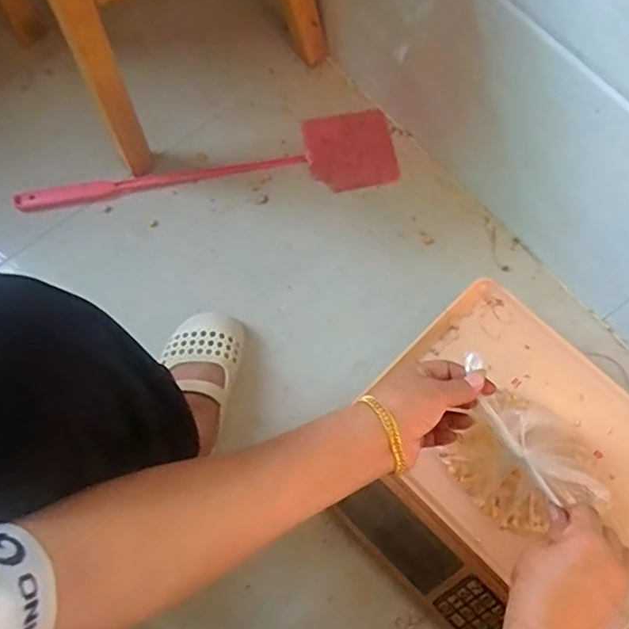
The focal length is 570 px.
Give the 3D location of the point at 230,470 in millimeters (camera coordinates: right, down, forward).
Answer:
(-52, 97, 357)

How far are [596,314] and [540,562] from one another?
437 mm

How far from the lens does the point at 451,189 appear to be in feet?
2.673

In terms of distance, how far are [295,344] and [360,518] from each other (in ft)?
0.763

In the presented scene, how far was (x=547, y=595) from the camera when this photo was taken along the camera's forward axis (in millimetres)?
389

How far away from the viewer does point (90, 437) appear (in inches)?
14.08

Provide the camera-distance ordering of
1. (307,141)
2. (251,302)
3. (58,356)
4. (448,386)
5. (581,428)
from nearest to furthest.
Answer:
(58,356)
(448,386)
(581,428)
(251,302)
(307,141)

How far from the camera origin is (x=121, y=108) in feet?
2.437

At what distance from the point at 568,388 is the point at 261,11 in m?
0.692

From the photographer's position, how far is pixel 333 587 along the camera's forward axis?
2.168 feet

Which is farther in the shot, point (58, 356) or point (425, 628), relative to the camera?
point (425, 628)

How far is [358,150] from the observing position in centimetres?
83.3

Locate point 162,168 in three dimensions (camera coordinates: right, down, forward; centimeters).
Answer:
(-21.6, -20.9, 84.6)

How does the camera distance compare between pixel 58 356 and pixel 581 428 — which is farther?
pixel 581 428

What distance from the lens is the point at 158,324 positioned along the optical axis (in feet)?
2.535

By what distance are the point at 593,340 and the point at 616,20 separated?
40.9cm

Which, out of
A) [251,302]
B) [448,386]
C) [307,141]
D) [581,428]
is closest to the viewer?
[448,386]

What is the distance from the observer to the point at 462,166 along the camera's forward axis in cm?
80.6

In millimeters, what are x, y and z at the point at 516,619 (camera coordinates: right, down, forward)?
(140, 210, 382)

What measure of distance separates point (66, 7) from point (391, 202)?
0.438 meters

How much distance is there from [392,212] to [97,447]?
0.550 m

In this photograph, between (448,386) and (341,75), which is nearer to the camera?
(448,386)

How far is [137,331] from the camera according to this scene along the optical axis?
0.783 m
